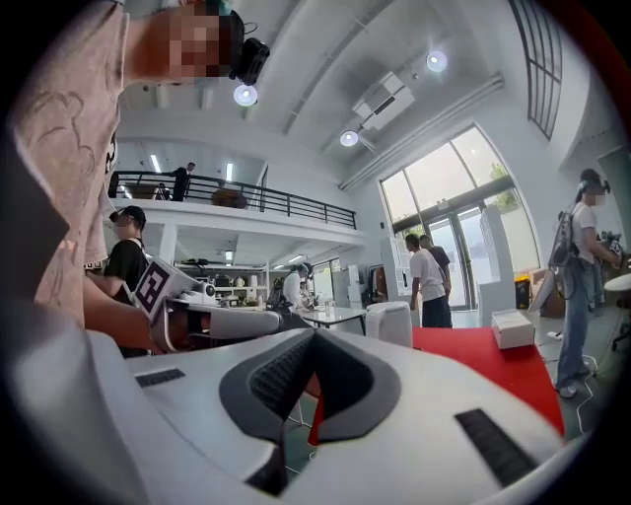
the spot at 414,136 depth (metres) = 2.6
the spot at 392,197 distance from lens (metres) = 3.8
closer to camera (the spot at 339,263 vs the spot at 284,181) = spot at 284,181
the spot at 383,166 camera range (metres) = 3.6
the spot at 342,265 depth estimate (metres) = 4.7
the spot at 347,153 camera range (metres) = 4.0
